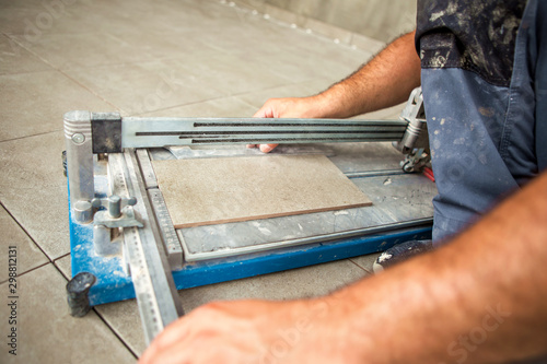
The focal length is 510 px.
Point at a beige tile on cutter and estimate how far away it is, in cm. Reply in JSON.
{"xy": [254, 188], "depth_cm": 83.9}
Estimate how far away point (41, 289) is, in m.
0.685
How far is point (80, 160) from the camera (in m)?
0.692
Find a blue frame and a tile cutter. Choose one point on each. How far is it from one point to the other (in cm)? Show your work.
Blue frame: pixel (221, 268), depth ≈ 72.2 cm
Tile cutter: pixel (146, 226), depth ≈ 69.2 cm
Offset in the image plane ≈ 11.7 cm
Depth offset = 72.2 - 69.2 = 3.0 cm
Distance = √(offset in the image plane² + depth offset²) = √(11.7² + 3.0²) = 12.1 cm
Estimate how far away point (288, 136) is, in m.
0.896
